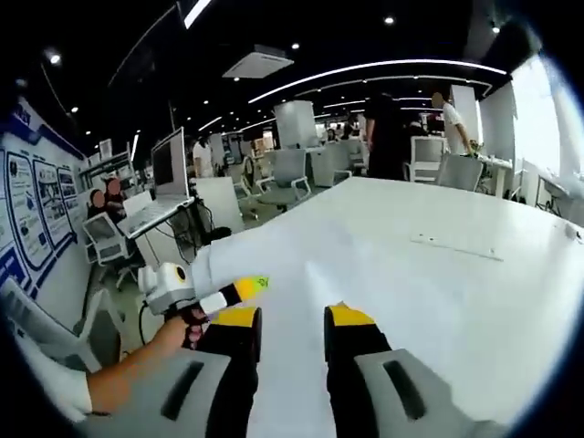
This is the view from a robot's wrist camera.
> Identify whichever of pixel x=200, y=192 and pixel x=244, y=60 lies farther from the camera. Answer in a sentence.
Of pixel x=200, y=192 and pixel x=244, y=60, the more remote from the camera is pixel x=244, y=60.
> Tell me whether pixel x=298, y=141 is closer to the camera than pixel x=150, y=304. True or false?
False
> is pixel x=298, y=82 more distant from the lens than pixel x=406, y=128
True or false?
True
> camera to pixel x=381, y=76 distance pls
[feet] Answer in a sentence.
Relative to the camera, pixel x=381, y=76 sits at a depth of 12.0 feet.
